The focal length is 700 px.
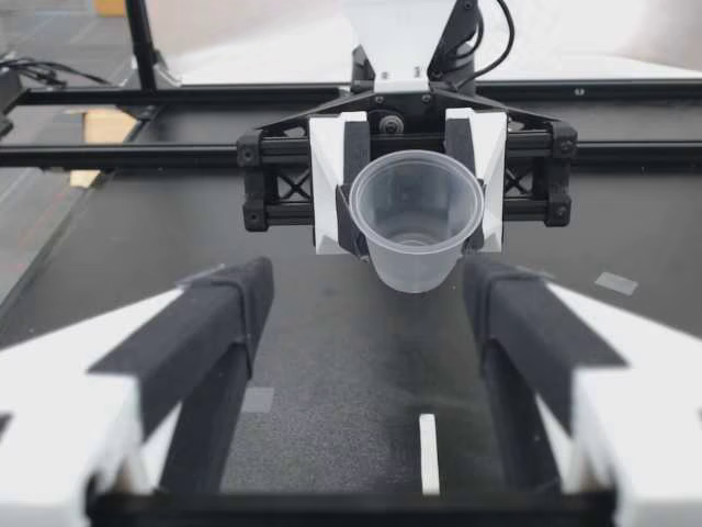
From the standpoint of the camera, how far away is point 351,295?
1.772 feet

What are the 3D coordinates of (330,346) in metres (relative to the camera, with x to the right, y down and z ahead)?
(-0.012, 0.051, 0.490)

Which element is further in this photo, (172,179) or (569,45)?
(569,45)

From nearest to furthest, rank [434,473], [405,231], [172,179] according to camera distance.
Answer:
[405,231], [434,473], [172,179]

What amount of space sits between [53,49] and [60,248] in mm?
3452

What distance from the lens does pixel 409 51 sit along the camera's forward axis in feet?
1.056

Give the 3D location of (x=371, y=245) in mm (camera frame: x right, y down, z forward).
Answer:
(8, -10, 239)

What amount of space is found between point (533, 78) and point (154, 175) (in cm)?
48.9

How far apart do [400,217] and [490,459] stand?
0.637 ft

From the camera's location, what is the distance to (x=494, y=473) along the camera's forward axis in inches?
15.40

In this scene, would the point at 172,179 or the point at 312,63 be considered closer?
the point at 172,179

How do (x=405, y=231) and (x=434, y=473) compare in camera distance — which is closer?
(x=405, y=231)

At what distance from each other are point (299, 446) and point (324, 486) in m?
0.034

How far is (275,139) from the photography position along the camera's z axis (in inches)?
12.14

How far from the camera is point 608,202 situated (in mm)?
645

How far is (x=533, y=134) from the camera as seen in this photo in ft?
1.029

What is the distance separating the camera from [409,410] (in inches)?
17.16

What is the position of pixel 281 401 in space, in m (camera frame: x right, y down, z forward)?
(-0.042, 0.081, 0.446)

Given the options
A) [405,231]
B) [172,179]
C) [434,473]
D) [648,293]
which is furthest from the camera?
[172,179]

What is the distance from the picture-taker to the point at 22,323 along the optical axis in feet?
1.713

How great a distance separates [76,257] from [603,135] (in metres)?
0.554

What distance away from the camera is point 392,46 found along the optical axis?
1.053ft

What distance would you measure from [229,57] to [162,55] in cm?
8.6
